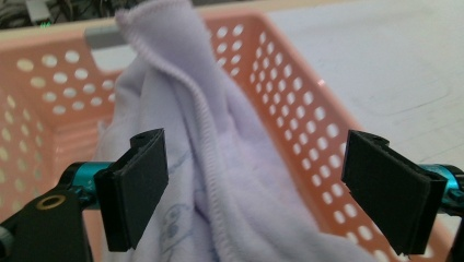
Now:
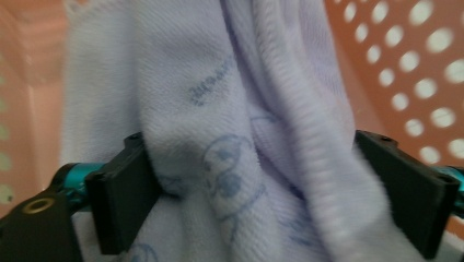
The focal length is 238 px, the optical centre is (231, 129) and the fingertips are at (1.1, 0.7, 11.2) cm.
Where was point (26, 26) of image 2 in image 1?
[58, 136]
